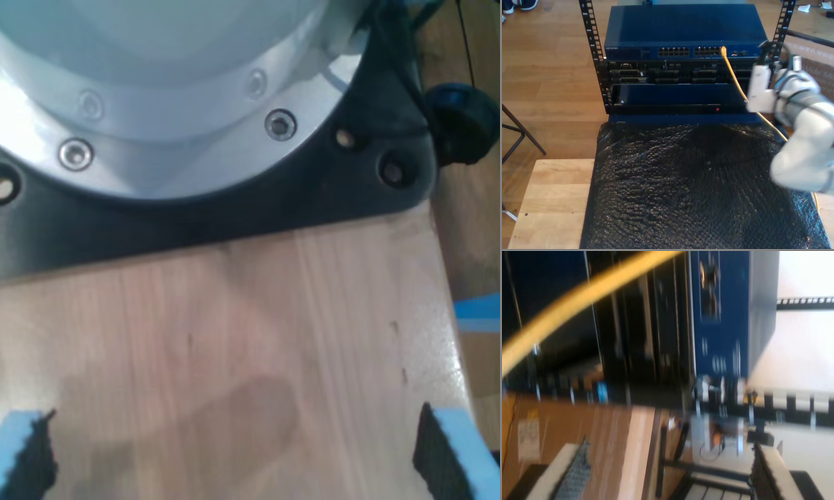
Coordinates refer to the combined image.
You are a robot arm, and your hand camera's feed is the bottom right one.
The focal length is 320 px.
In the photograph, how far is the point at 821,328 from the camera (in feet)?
3.877

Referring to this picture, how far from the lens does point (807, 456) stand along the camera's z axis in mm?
1728

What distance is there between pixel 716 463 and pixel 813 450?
52.6 cm

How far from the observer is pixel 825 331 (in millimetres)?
1185

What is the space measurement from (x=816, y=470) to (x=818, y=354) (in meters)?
0.821

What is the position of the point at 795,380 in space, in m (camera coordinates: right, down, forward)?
(0.515, 0.025, 1.325)

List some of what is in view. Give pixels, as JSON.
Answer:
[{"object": "cable", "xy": [579, 298]}]

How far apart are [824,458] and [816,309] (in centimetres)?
112.9

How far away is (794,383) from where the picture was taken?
4.374 feet

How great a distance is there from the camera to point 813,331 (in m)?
1.194

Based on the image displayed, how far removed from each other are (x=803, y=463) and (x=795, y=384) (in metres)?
0.643

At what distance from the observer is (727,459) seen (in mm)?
1801

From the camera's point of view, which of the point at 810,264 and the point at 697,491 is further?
the point at 697,491

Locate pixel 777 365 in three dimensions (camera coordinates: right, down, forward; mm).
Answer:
(435, -37, 1309)

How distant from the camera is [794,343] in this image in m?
1.241

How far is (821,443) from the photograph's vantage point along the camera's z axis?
1661 millimetres

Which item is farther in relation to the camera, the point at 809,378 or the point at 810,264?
the point at 809,378

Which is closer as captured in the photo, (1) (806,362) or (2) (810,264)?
(2) (810,264)
